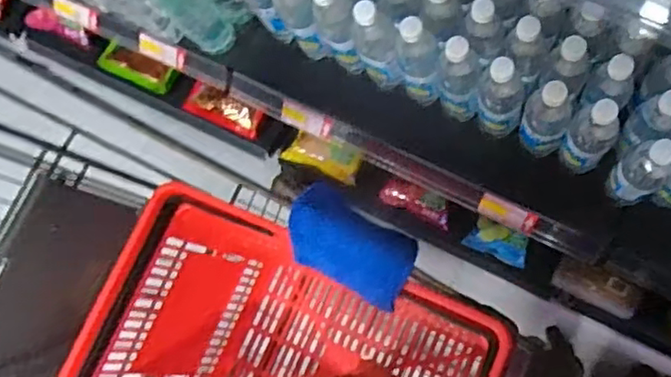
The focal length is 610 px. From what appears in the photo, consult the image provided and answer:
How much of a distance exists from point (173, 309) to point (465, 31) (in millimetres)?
529

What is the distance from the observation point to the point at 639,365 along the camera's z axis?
111.7cm

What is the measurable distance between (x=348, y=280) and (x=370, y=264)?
3.0 cm

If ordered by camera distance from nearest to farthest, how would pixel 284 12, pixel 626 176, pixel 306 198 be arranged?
1. pixel 306 198
2. pixel 626 176
3. pixel 284 12

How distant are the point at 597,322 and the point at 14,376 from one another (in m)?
0.950

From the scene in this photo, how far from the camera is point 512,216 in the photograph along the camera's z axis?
36.21 inches

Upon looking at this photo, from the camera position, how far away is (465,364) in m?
0.819

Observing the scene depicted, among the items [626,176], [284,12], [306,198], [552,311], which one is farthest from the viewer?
[552,311]

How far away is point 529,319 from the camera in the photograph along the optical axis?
48.78 inches

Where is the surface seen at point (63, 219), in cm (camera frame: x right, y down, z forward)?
(-32.5, 3.7, 85.2)

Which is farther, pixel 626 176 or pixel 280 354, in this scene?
pixel 280 354

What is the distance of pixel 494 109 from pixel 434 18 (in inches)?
5.97

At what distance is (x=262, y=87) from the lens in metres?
1.094

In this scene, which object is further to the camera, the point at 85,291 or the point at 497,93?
the point at 85,291

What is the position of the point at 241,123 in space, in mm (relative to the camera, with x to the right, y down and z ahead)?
(-178, -136, 1328)

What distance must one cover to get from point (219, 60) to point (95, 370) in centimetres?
52.4

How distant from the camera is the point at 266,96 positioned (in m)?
1.094

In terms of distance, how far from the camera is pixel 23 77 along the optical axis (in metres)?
0.783

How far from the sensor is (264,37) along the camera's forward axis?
105.0 centimetres

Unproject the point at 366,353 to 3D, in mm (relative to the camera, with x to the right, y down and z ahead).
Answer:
(53, 236, 896)

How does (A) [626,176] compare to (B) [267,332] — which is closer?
(A) [626,176]

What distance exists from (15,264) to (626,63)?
781mm

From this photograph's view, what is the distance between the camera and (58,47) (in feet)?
5.067
